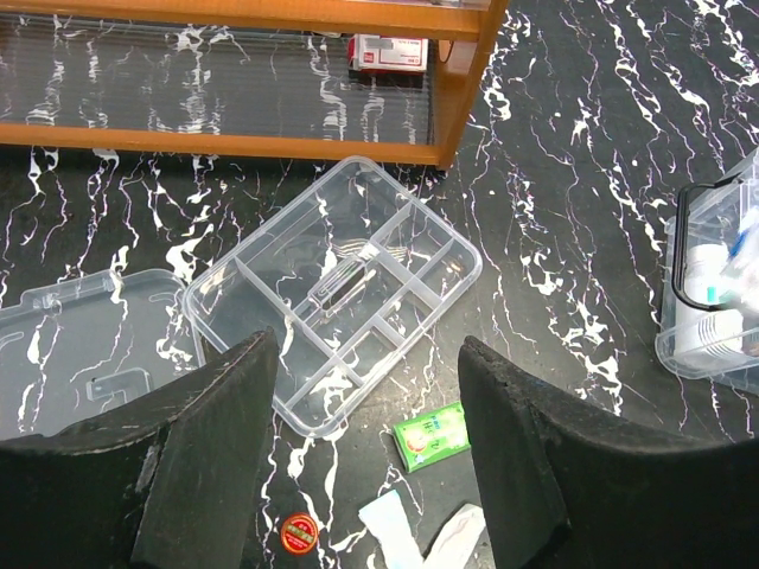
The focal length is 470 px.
The side of the gripper that the small green carton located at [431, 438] is on is the right.
To be level with the small green carton, the gripper must still advance 5.1 cm.
